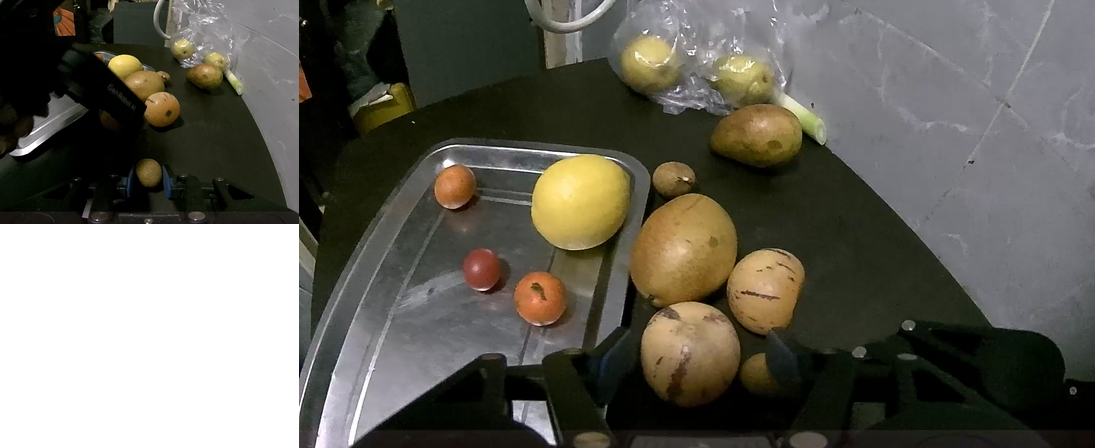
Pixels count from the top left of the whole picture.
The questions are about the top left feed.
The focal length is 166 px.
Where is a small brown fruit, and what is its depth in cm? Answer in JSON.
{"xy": [149, 172], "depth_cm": 13.8}
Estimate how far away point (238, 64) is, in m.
0.32
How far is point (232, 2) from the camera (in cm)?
30.6
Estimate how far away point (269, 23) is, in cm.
18.8
